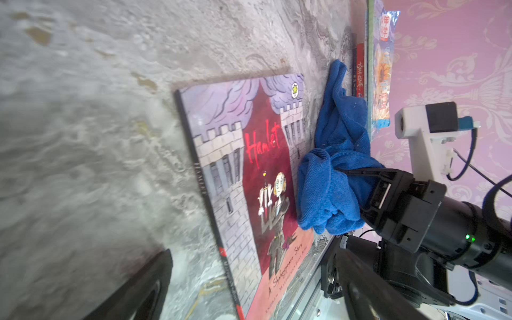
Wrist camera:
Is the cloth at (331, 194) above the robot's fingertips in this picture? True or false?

True

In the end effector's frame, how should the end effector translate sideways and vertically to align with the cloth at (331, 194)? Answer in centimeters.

Right: 8.4 cm; down: 3.3 cm

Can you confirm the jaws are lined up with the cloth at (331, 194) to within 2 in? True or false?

False

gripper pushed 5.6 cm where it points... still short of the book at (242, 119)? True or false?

True

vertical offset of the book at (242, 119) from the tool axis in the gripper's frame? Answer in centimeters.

Up: 5.1 cm

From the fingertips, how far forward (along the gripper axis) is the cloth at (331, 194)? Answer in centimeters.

9.4 cm

